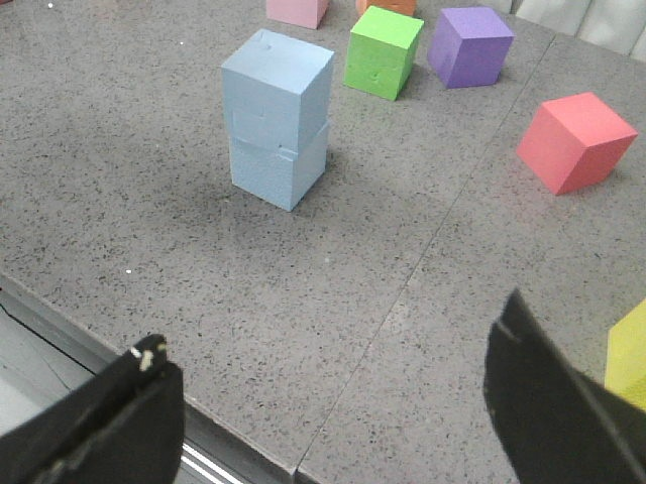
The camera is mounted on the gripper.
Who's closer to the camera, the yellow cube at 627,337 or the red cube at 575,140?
The yellow cube
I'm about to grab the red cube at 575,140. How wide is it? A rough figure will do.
About 9 centimeters
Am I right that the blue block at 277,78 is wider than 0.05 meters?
Yes
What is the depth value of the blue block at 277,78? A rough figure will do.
About 34 centimeters
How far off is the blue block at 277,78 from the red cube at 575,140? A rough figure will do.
About 26 centimeters
